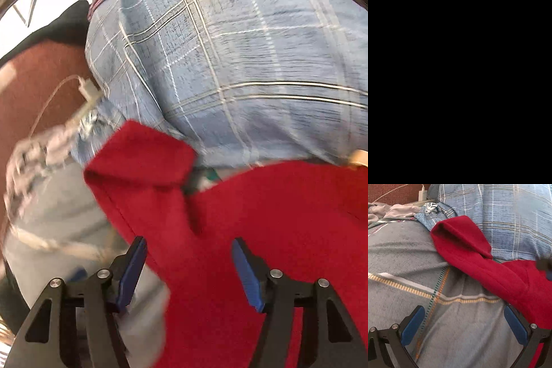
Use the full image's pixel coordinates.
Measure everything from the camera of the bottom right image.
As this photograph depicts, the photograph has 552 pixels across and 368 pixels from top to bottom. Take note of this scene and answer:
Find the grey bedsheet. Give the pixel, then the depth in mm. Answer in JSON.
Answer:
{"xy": [392, 263], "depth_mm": 113}

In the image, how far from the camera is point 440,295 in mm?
154

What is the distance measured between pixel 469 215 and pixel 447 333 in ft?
0.96

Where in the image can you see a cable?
[423,187]

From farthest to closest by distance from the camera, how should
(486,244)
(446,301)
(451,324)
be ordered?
(486,244), (446,301), (451,324)

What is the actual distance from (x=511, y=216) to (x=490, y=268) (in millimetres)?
198

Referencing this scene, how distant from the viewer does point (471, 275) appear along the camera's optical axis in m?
0.16

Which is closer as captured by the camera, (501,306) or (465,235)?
(501,306)

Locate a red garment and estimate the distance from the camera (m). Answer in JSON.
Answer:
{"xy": [522, 285], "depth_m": 0.144}

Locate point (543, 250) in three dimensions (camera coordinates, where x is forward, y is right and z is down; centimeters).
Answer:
(20.8, 26.5, -8.6)

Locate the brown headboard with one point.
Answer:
[377,189]

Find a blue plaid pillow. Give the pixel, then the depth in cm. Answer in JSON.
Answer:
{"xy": [522, 216], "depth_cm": 19.8}

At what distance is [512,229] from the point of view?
0.739 ft

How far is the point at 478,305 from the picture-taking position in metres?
0.15

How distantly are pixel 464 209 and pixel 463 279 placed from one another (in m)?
0.22

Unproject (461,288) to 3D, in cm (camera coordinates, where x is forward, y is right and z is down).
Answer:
(19.0, 0.3, 2.5)

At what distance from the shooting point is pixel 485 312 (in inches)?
5.51

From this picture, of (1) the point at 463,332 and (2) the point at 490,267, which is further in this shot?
(2) the point at 490,267

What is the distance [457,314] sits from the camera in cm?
14.7

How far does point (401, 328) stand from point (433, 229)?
0.17 m

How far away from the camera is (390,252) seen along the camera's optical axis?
0.385 feet

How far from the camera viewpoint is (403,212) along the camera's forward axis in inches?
6.83
